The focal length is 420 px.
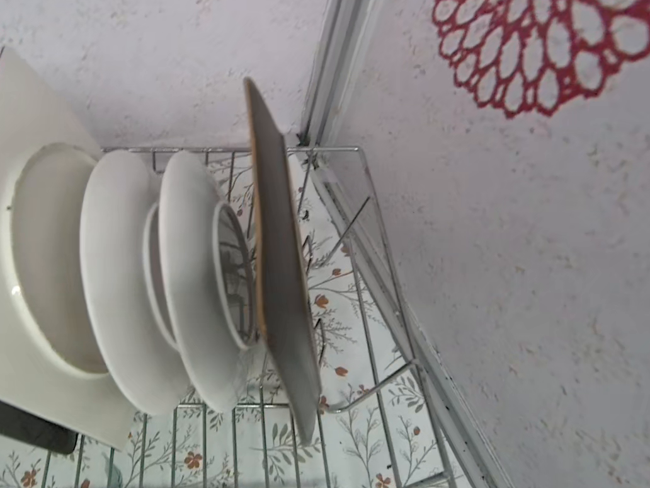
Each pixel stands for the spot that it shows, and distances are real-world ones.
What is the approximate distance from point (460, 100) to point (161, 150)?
0.340 m

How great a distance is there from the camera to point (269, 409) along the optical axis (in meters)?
0.386

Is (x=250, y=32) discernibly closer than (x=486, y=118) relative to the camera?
No

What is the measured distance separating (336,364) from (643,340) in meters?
0.223

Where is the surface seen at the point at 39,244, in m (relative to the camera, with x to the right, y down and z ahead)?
(-0.174, -0.001, 0.227)

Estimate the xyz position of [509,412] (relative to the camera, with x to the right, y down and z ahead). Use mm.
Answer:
(170, 154, 452)

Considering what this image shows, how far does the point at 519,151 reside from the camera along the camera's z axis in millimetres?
398

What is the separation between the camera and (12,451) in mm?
301

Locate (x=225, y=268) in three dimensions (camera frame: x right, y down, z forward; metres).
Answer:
(-0.073, 0.017, 0.301)

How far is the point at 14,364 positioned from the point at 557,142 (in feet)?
1.305

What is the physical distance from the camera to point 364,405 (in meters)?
0.414

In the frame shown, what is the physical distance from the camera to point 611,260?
1.152 ft

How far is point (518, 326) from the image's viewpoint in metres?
0.428

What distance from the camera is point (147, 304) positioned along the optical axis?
0.866ft

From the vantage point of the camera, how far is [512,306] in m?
0.431

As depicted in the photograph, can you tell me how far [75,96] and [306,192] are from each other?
29.8 centimetres

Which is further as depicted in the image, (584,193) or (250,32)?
(250,32)

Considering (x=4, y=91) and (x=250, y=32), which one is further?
(x=250, y=32)

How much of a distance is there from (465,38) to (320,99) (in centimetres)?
21.2

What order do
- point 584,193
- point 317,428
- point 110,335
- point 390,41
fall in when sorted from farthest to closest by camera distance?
point 390,41
point 317,428
point 584,193
point 110,335

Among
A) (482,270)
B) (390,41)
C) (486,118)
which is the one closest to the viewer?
(486,118)

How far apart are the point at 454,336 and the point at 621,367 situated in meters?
0.160

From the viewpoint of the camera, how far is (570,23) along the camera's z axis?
1.140 ft
